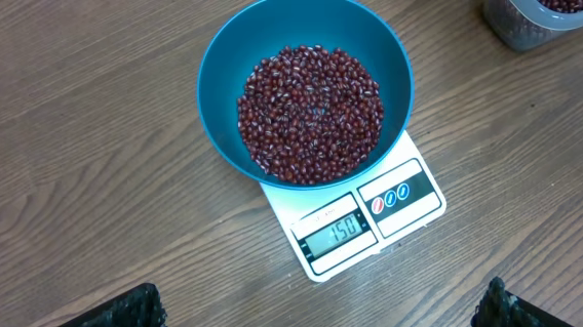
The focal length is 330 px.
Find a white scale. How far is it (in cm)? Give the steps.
Pixel: (346, 219)
Edge pixels: (287, 235), (426, 166)
Size in pixels = sqrt((426 - 287)**2 + (235 - 166)**2) = 155 px
Actual size ~ 15.2 cm
Distance = focal length * actual size / size in pixels = 330 * 15.2 / 155 = 32.4 cm
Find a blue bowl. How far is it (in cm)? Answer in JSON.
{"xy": [335, 24], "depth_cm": 29.8}
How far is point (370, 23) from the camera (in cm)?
27.9
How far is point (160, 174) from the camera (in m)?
0.348
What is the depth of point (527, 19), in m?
0.322
